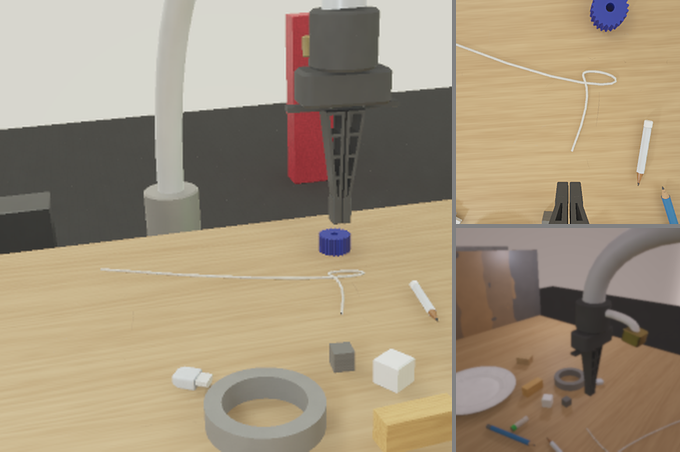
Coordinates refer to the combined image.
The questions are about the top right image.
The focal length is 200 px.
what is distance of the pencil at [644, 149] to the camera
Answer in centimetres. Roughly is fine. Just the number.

27

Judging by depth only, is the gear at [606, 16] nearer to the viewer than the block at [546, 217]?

Yes

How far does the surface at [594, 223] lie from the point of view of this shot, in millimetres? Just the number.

298

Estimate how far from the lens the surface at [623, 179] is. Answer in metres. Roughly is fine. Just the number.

0.29

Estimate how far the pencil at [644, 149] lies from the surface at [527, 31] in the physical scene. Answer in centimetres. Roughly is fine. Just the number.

22

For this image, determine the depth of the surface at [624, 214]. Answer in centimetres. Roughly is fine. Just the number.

30

